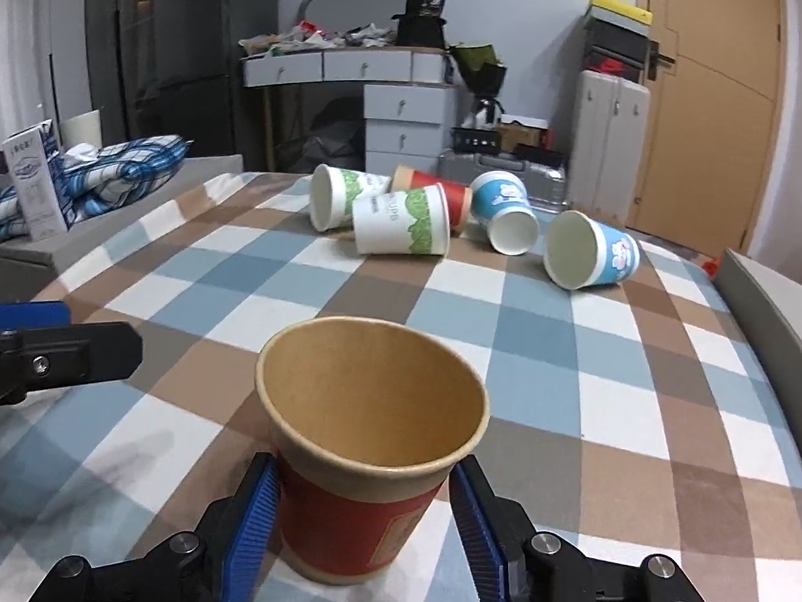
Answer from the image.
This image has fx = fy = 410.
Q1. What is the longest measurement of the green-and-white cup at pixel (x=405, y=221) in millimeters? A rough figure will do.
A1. 82 mm

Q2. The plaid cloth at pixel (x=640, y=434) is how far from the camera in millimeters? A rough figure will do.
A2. 209 mm

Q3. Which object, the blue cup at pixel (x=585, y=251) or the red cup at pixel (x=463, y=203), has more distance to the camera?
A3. the red cup

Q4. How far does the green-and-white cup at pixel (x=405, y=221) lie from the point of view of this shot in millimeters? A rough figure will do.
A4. 337 mm

